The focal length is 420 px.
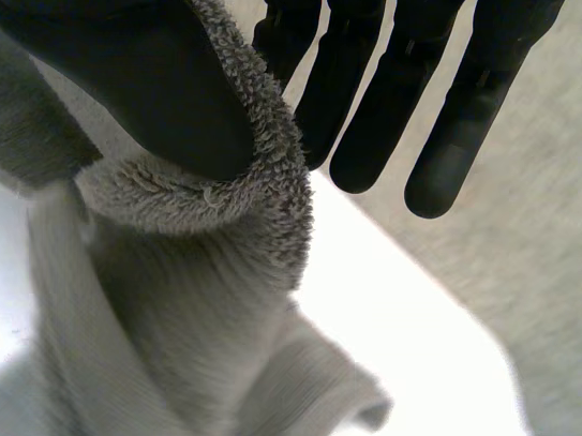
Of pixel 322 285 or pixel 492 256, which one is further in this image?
pixel 492 256

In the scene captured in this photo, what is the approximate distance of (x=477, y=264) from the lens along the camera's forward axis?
0.652 m

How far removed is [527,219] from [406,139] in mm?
210

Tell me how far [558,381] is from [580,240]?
0.785 feet

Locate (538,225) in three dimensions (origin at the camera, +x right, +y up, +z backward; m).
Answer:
(0.360, -0.011, -0.604)

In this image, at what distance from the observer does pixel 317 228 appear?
53.1 centimetres

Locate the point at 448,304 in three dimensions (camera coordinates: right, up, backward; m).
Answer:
(0.242, -0.133, -0.646)

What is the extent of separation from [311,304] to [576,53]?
1.548 feet

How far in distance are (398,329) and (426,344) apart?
0.048 metres

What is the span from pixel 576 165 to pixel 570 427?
0.432 m

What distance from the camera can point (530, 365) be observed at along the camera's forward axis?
0.671m

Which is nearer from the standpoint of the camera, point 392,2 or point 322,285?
point 322,285

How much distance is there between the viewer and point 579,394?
0.657 m

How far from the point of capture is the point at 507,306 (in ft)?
2.149

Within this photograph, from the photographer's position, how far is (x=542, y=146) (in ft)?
1.871

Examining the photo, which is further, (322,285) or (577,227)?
(577,227)

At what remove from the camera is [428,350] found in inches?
19.50

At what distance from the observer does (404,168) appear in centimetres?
64.6

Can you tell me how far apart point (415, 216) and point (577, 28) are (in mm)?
327

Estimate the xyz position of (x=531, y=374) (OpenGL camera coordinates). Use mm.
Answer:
(387, -252, -674)

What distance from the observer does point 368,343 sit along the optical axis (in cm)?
42.1
